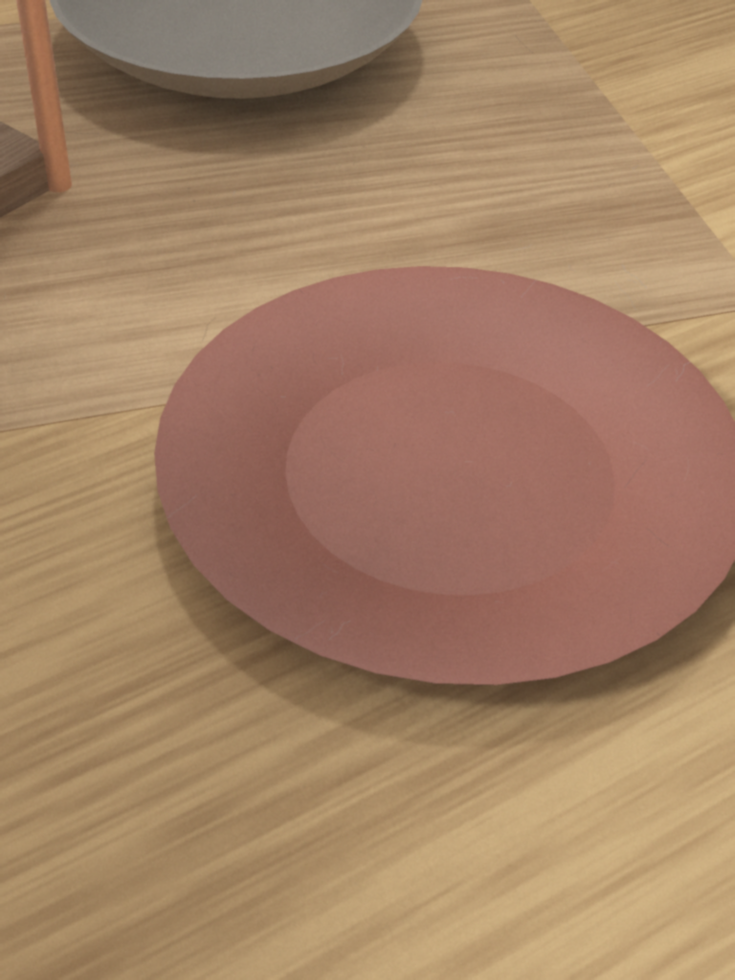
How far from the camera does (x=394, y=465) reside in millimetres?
410

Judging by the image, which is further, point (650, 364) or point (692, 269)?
point (692, 269)

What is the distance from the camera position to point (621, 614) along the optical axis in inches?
14.21

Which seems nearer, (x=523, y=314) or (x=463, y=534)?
(x=463, y=534)

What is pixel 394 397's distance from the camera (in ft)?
1.42

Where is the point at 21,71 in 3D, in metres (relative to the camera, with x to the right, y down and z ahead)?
(-0.148, -0.179, 0.576)

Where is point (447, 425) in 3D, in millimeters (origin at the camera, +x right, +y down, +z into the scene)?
(25, -20, 424)

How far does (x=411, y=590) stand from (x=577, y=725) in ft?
0.19

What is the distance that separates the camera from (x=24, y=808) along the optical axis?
0.33 metres

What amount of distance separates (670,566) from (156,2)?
0.38 metres

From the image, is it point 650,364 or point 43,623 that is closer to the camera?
point 43,623

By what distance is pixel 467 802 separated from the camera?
0.34 metres

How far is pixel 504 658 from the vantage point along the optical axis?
0.35 m

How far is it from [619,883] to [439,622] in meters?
0.08

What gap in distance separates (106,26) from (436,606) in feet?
1.13

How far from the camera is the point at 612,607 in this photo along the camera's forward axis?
0.36 meters

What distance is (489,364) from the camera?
1.457 feet
